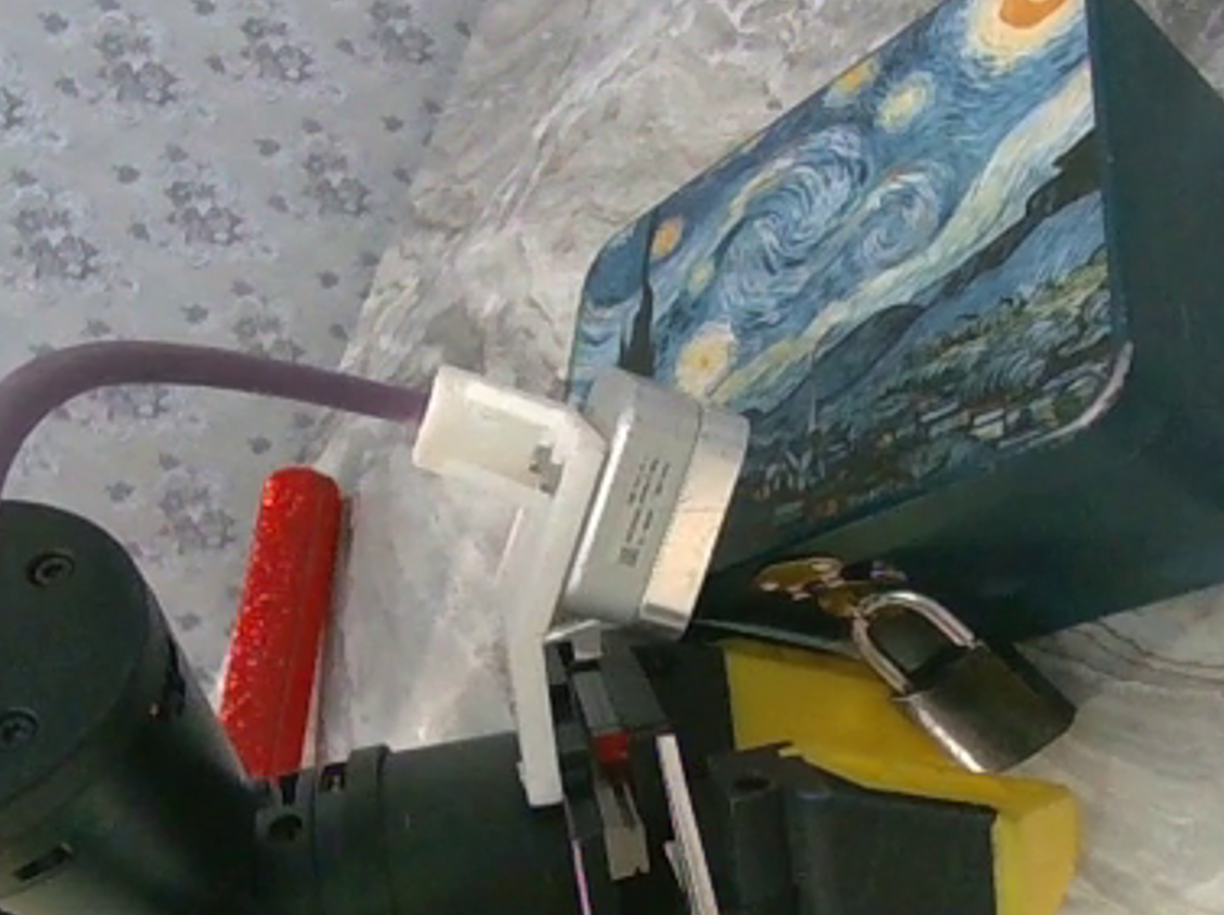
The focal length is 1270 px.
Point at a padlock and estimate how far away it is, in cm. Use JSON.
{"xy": [978, 702], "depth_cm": 27.3}
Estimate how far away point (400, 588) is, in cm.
57.8
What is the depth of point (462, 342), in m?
0.633
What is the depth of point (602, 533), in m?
0.216
